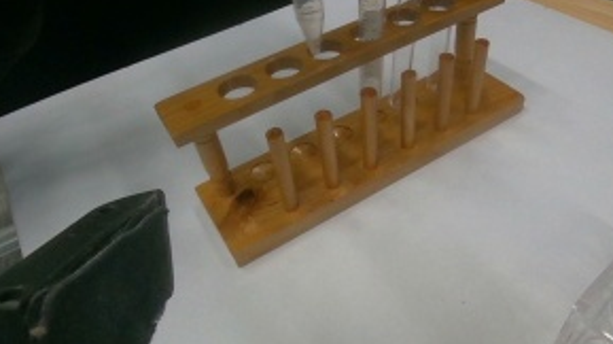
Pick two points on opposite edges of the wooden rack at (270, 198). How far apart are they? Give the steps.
Real span ≈ 21.1 cm
Edge pixels: (198, 185), (486, 40)
Span in pixels = √((486 − 198)² + (185 − 40)²) = 322 px
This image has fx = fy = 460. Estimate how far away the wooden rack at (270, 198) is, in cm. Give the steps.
Distance = focal length × real span ÷ span in pixels = 460 × 21.1 ÷ 322 = 30.1 cm
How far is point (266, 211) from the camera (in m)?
0.287
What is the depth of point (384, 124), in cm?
33.4
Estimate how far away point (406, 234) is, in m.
0.284
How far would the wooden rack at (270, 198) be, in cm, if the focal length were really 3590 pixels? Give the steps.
Distance = focal length × real span ÷ span in pixels = 3590 × 21.1 ÷ 322 = 235.2 cm
